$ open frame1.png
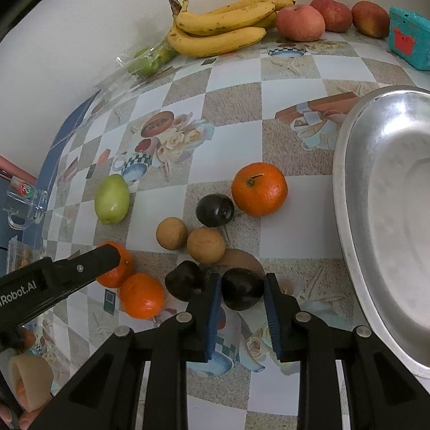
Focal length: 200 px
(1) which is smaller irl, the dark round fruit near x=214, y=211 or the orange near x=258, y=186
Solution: dark round fruit
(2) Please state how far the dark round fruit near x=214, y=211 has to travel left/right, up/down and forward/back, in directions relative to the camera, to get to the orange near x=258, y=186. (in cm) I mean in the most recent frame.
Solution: 2.8 right, then 1.5 up, then 1.2 back
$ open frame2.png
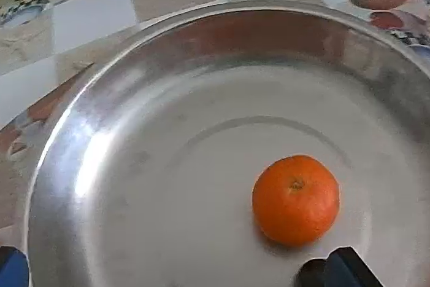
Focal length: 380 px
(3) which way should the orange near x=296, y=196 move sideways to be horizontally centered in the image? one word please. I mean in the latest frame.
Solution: left
